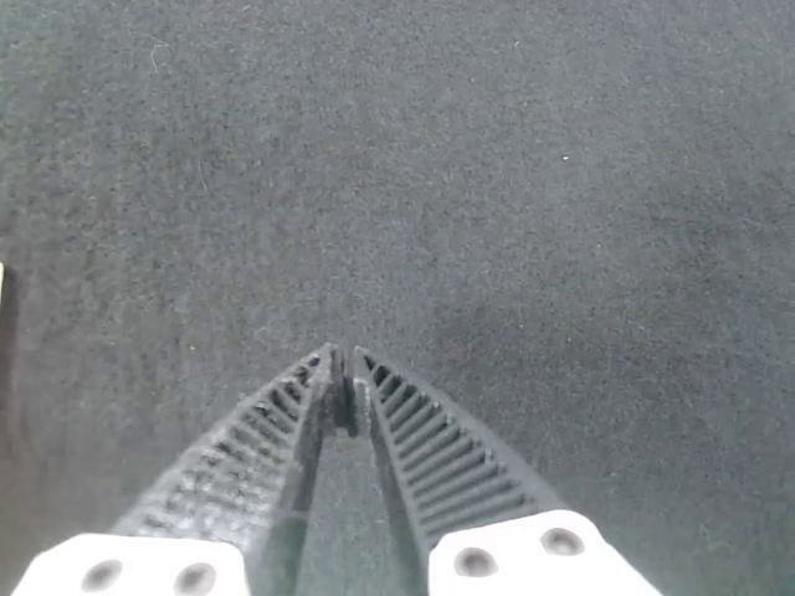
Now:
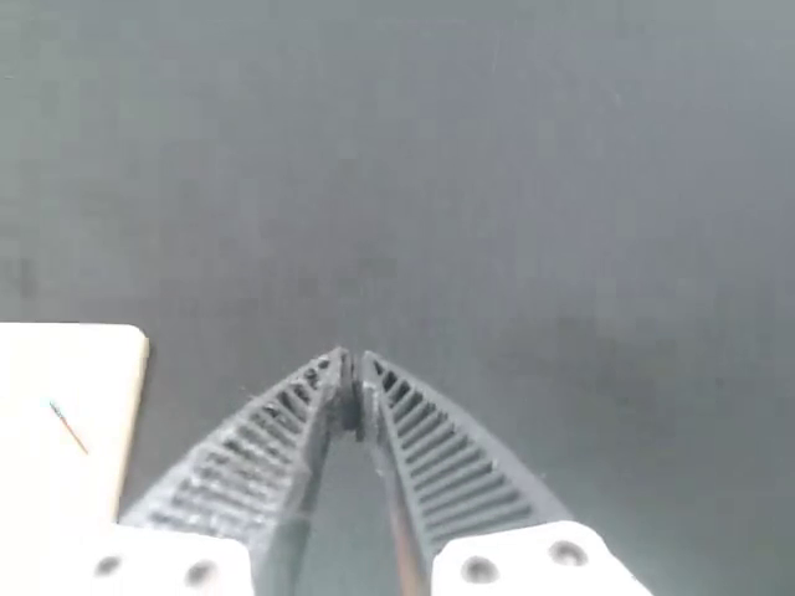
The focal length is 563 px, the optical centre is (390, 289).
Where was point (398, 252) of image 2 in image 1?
[395, 101]
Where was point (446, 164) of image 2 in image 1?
out of view
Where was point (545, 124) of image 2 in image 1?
out of view
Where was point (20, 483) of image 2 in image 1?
out of view
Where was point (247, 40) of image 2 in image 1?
out of view
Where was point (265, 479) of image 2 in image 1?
moved
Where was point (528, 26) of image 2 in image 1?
out of view
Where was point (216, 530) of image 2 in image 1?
on the gripper
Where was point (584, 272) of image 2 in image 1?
[695, 120]
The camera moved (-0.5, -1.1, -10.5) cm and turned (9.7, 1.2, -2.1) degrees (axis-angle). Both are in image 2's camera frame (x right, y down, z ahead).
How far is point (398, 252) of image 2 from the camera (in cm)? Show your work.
In image 1: (395, 101)
Lens distortion: small
With the camera's turn undone = (395, 101) rotated by (-9.7, -1.2, 2.1) degrees = (388, 202)
Parallax in y = 202 − 252 = -50 px
Pixels from centre = 202 − 289 = -87 px
Depth = (focal length × move down − pixels from centre × move ahead) / parallax = (563 × (-1.1) − (-87) × (-10.5)) / (-50) = (-619.3 − 913.5) / (-50) = -1532.8 / (-50) = 30.7 cm
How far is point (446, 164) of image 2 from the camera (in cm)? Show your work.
In image 1: out of view, so can't triangulate
Estimated depth ≈ 32.8 cm
